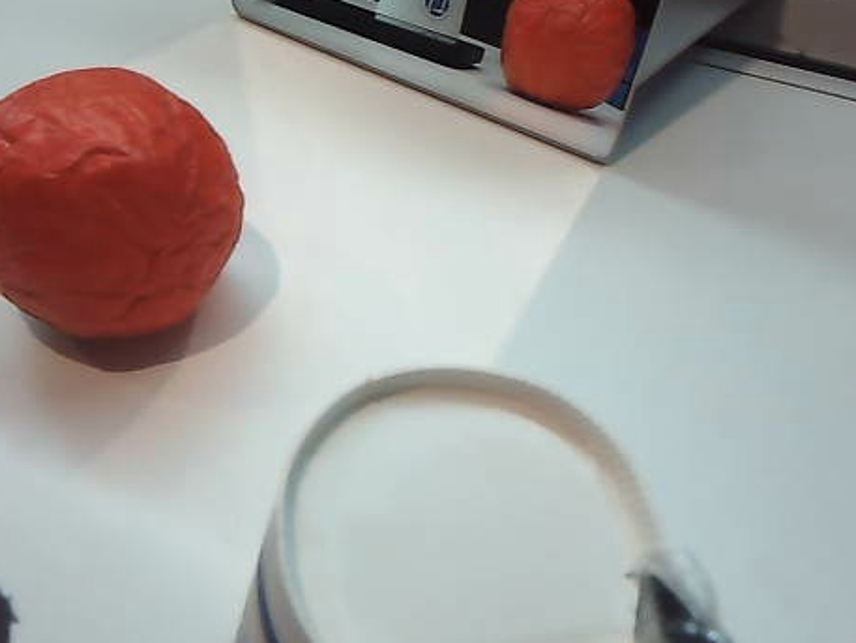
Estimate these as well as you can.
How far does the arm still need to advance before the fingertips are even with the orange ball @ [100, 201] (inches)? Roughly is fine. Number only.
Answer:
5
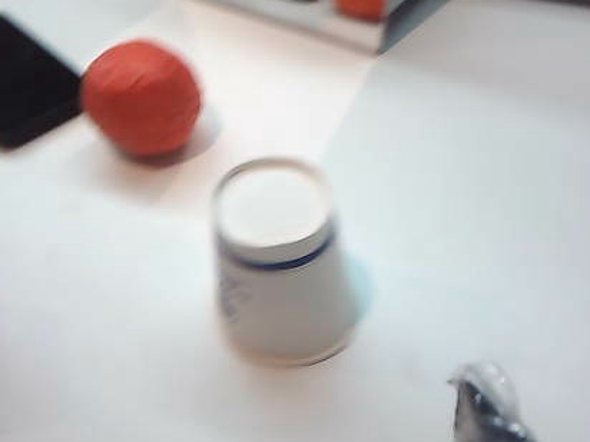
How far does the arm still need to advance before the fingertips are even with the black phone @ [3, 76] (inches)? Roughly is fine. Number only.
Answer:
15
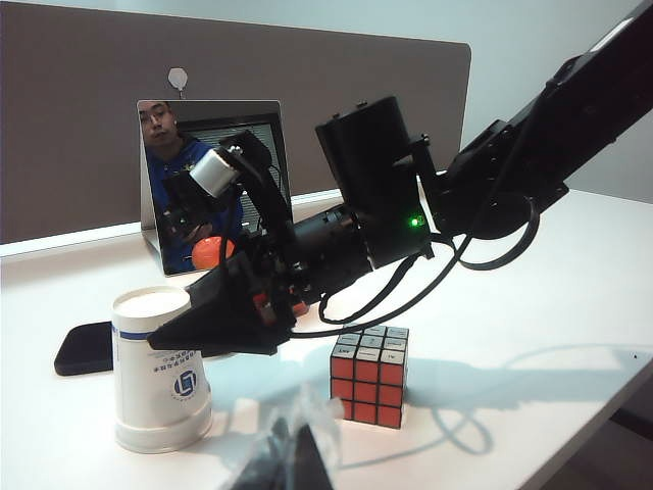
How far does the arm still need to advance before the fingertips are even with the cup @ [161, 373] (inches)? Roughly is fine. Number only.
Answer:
7
